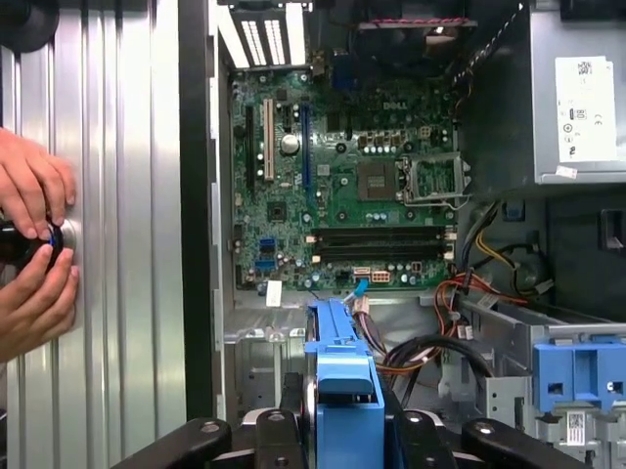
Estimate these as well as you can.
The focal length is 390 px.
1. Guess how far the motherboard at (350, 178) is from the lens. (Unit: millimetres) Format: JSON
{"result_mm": 427}
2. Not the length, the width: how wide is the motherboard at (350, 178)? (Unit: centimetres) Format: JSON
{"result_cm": 24.6}
